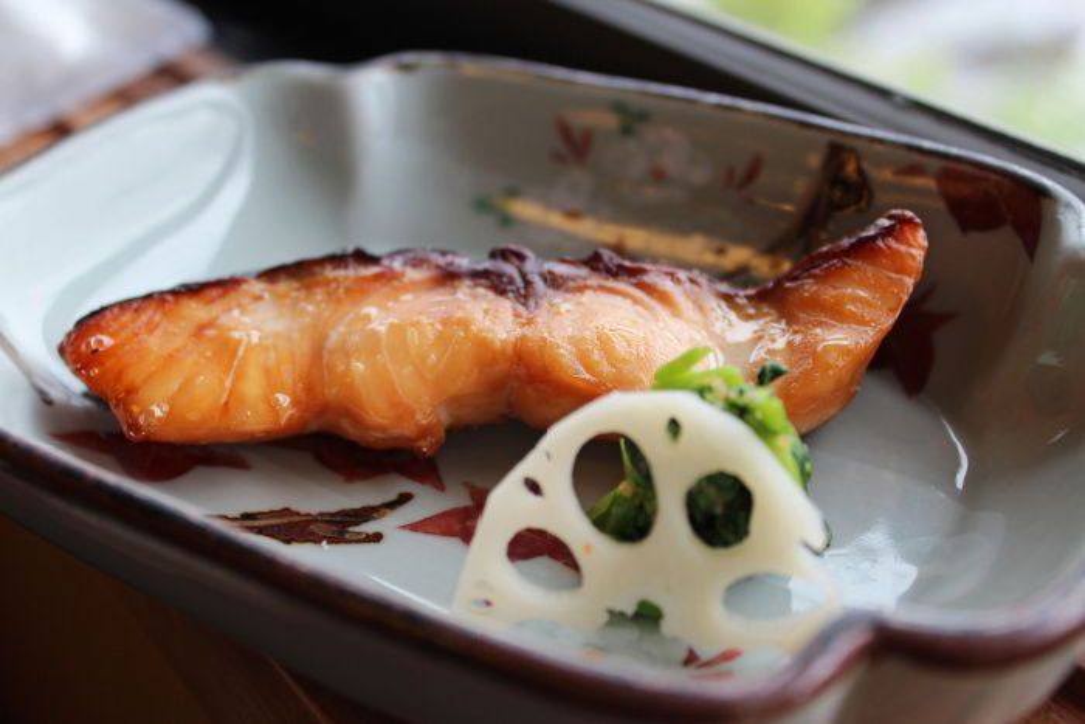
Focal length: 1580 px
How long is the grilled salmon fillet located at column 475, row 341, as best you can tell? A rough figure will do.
5 inches.
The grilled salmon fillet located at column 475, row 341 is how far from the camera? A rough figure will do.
9 inches.
